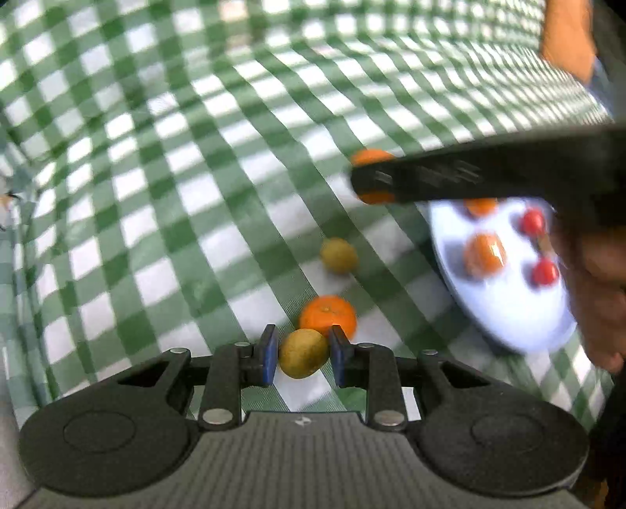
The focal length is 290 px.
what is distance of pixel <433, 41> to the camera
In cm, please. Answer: 42 centimeters
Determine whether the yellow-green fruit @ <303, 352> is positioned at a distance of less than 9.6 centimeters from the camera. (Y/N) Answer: N
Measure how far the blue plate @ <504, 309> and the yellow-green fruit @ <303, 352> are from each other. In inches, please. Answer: 7 inches
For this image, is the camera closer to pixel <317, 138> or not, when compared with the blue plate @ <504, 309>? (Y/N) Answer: N
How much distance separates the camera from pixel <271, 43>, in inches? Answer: 13 inches
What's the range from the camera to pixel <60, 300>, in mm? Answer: 180 millimeters
